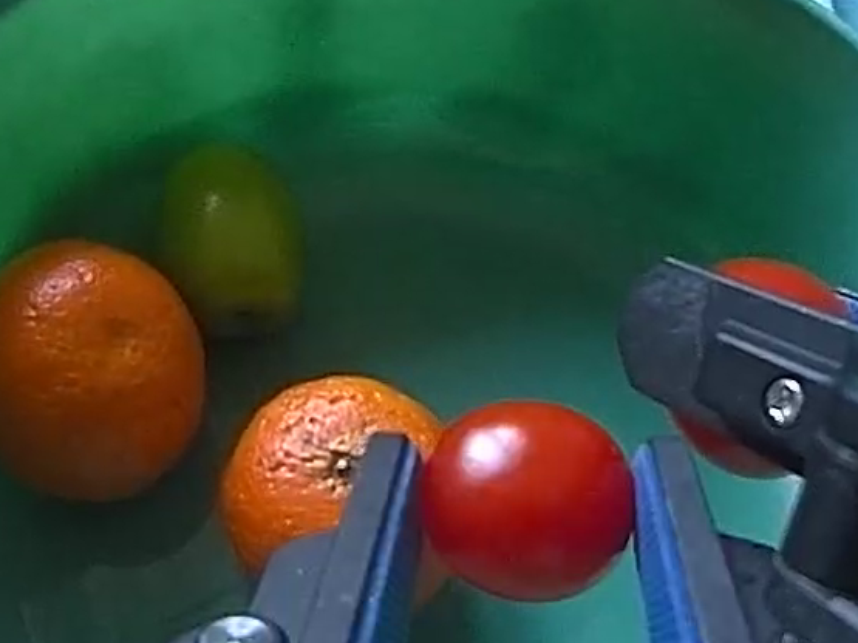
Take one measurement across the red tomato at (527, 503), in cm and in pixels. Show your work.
True span: about 2.6 cm
Endpoints: (527, 401), (527, 602)
Span in pixels = 602 - 401 = 201 px
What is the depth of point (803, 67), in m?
0.188
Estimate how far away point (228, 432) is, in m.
0.174
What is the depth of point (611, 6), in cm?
20.1
